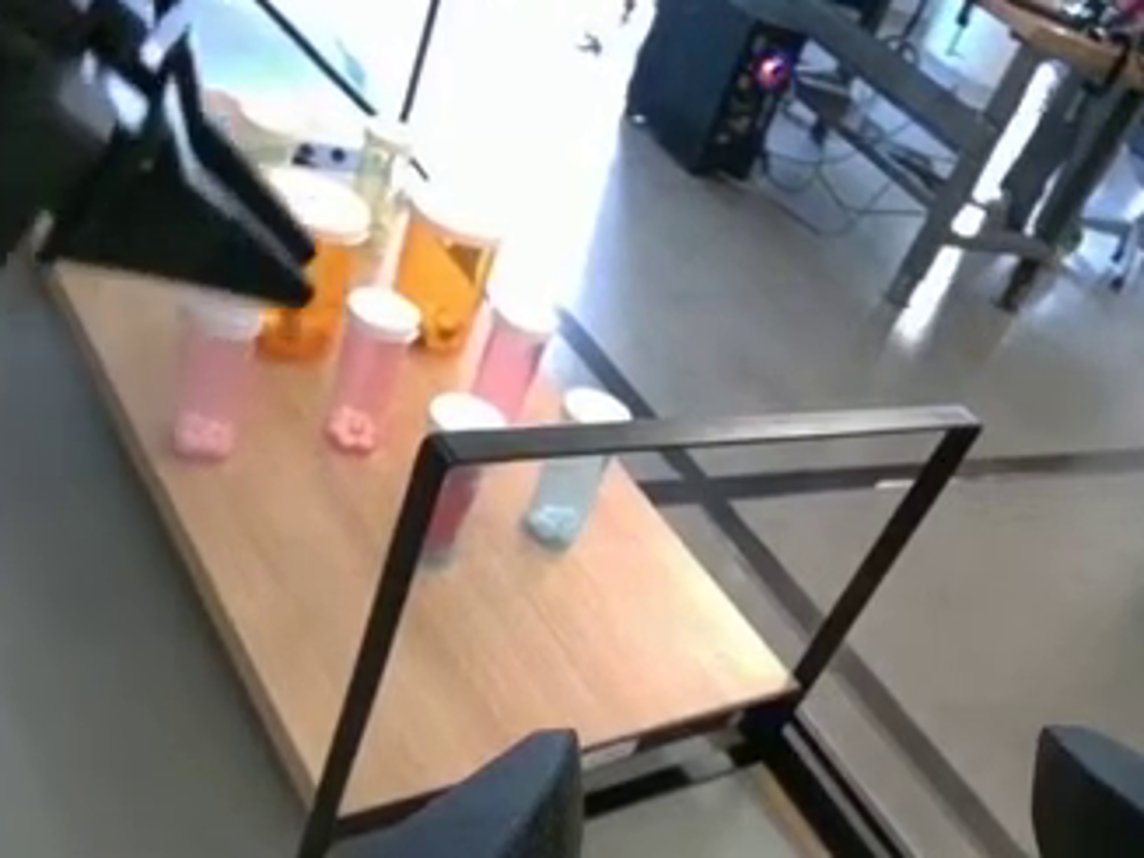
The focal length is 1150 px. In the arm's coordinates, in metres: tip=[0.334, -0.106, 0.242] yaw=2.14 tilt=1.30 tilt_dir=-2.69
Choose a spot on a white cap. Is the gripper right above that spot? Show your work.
White cap: pixel (379, 309)
Going straight down, the gripper lands: below the picture
Error right in the picture ≈ -0.095 m
Error up in the picture ≈ 0.322 m
Picture right, in the arm's axes = (cos(yaw), sin(yaw)) = (cos(2.14), sin(2.14)) = (-0.539, 0.842)
Picture up, in the arm's axes = (-sin(yaw), cos(yaw)) = (-0.842, -0.539)
Move = error right * picture right + error up * picture up = -0.095 * (-0.539, 0.842) + 0.322 * (-0.842, -0.539) = (-0.220, -0.254) m
New position = tip + move = (0.334, -0.106) + (-0.220, -0.254) = (0.114, -0.360) m
Length of the move = sqrt((-0.220)^2 + (-0.254)^2) = 0.336 m
Lined up (within 0.02 m)? 0.336 >= 0.02, so no
